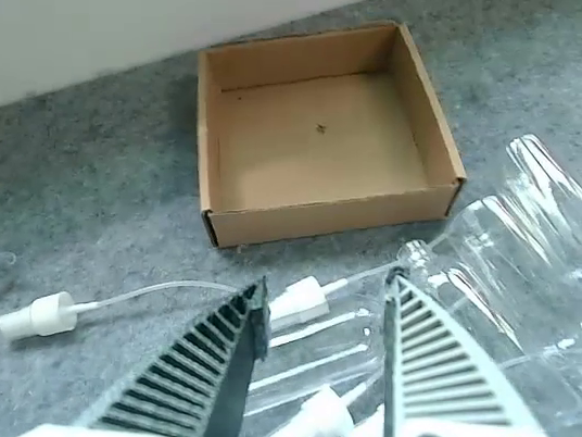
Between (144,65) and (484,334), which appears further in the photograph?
(144,65)

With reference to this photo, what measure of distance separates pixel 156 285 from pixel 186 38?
0.779ft

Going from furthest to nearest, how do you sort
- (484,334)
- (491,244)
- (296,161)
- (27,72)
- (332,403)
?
(27,72) > (296,161) > (491,244) > (484,334) > (332,403)

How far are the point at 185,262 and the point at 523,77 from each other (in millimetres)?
296

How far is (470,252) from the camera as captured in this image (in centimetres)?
30.7

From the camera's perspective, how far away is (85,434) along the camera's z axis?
0.078m

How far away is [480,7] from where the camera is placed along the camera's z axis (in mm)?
448

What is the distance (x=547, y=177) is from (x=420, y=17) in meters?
0.196

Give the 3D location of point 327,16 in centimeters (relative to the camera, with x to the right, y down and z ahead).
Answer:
(3.3, -18.6, 45.7)

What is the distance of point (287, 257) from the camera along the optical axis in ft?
1.035

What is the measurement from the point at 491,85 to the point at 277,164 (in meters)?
0.180

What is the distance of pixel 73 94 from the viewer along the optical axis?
0.428 m

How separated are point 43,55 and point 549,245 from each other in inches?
15.74

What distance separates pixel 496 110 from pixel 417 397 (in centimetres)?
33.4

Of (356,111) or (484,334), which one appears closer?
(484,334)

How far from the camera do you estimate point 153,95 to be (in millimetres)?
420

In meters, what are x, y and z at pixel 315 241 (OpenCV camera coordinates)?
(0.016, 0.015, 0.320)

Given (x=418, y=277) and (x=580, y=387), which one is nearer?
(x=580, y=387)

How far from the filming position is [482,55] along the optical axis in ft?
1.346

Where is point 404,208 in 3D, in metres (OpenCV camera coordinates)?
(0.070, -0.006, 0.304)

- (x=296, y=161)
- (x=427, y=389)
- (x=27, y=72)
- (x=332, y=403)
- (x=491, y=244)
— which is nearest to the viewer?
(x=427, y=389)

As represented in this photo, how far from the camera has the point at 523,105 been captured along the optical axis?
374 mm

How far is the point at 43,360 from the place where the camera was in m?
0.288
